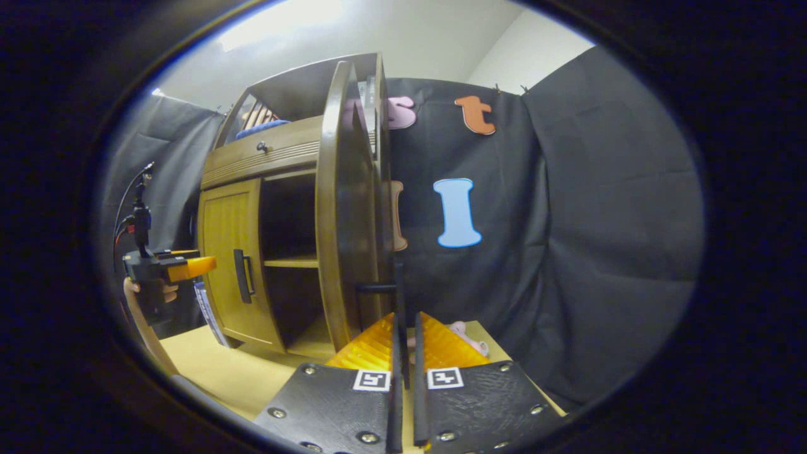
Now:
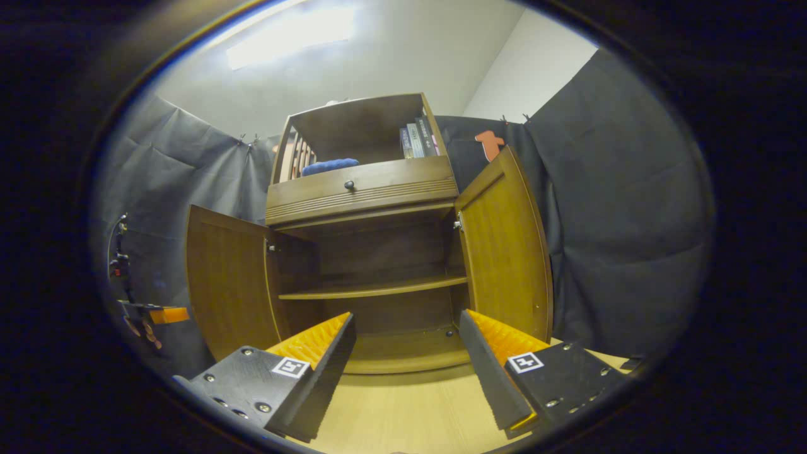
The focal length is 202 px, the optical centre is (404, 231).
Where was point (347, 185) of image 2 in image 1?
[259, 146]
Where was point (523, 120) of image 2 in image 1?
[521, 91]
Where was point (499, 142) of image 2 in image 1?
[485, 109]
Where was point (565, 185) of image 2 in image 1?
[559, 164]
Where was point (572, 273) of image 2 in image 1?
[553, 271]
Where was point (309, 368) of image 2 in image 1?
on the gripper
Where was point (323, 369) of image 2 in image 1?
on the gripper
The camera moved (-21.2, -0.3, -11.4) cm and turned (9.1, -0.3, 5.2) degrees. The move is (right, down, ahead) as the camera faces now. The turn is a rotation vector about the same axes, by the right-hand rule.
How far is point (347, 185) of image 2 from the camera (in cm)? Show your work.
In image 1: (259, 146)
Lens distortion: too large to triangulate
Depth by eye: about 49.4 cm
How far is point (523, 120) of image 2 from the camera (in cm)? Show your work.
In image 1: (521, 91)
Lens distortion: too large to triangulate
Depth by eye: about 116.3 cm
